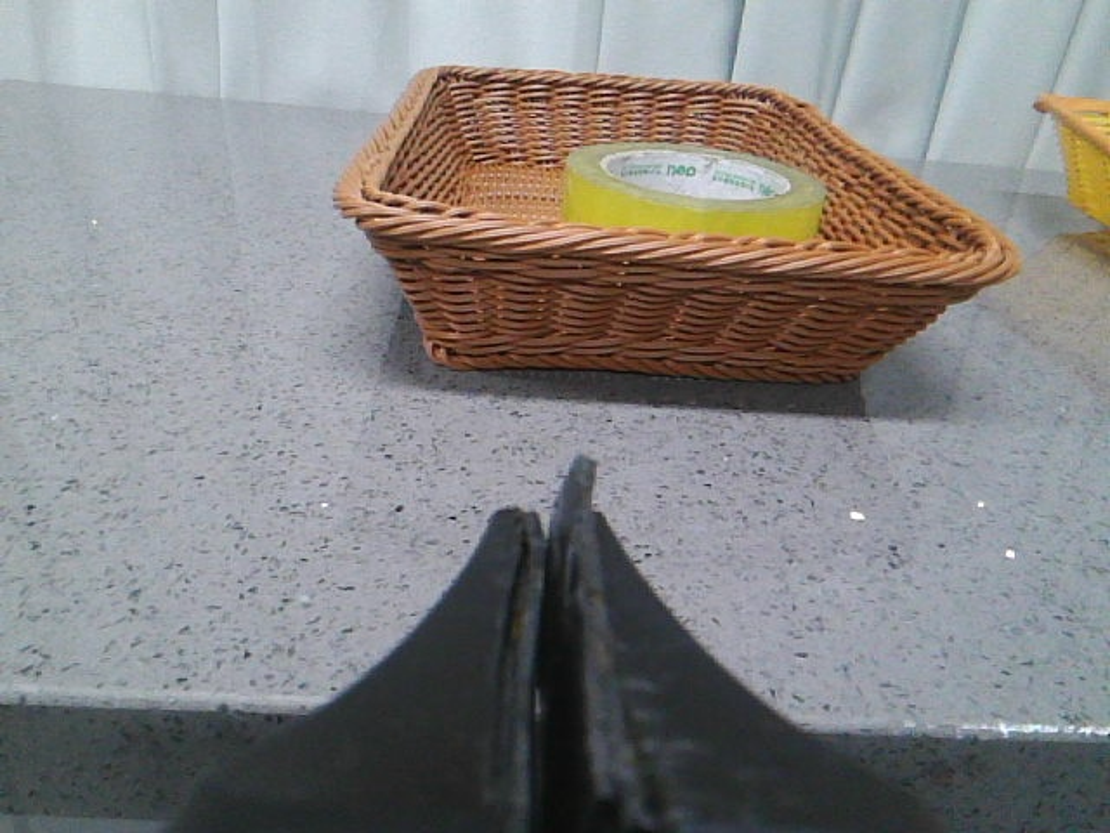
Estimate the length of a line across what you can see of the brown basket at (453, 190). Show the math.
True size ~ 23.3 cm
Edges: (343, 213), (1005, 238)
Size in pixels = sqrt((1005 - 343)**2 + (238 - 213)**2) = 662 px
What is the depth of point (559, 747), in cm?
8.7
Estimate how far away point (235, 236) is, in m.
0.434
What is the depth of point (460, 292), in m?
0.294
